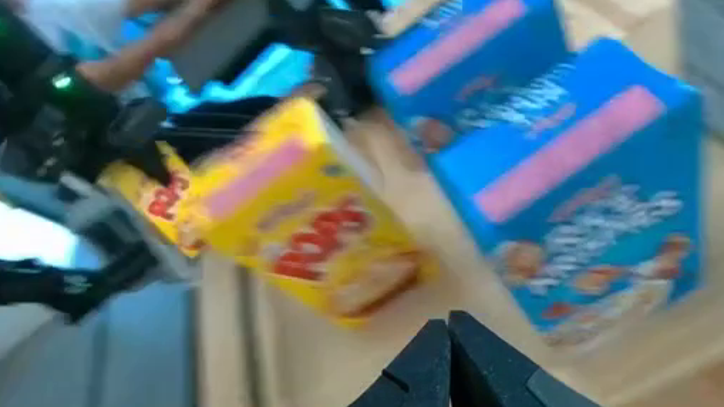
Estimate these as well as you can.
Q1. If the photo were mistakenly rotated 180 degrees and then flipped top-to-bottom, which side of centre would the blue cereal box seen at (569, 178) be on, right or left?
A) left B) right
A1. A

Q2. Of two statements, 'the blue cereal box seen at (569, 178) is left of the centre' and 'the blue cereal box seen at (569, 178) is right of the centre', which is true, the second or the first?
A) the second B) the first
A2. A

